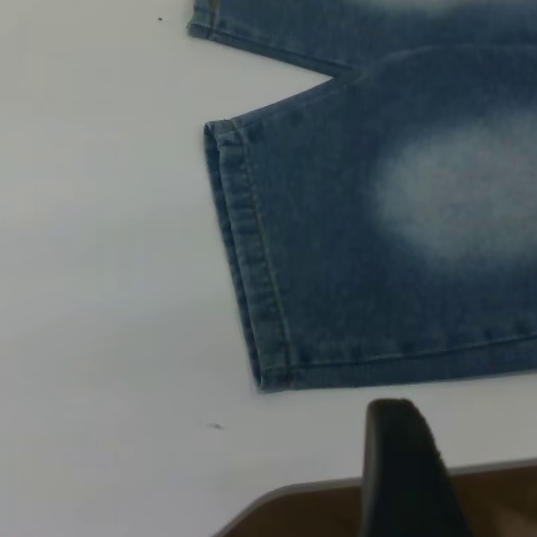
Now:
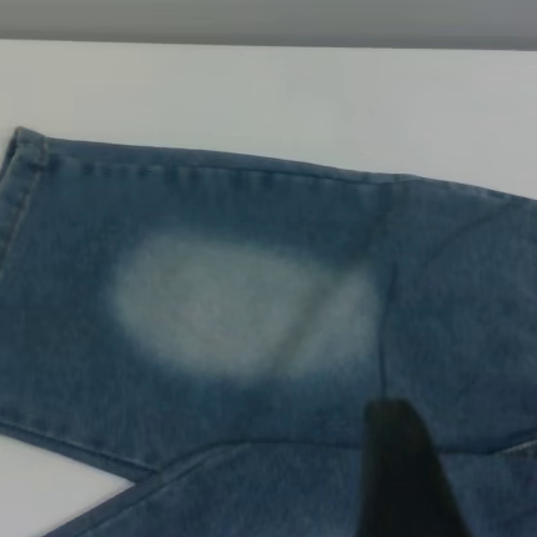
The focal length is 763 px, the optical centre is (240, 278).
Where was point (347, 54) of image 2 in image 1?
out of view
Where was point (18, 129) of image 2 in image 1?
out of view
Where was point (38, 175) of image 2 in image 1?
out of view
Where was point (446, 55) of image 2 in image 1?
out of view
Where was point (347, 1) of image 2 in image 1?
out of view
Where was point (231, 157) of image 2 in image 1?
out of view
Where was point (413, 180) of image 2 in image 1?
out of view
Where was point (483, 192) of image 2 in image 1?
out of view
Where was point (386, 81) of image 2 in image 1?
out of view
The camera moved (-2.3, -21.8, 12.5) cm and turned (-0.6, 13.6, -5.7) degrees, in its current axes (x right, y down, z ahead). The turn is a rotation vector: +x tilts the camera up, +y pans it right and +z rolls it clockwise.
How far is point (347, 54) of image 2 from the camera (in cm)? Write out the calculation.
Same point in image 1: out of view, so can't triangulate
Depth ≈ 54.3 cm
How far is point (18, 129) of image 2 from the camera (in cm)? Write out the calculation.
Same point in image 1: out of view, so can't triangulate
Depth ≈ 47.3 cm
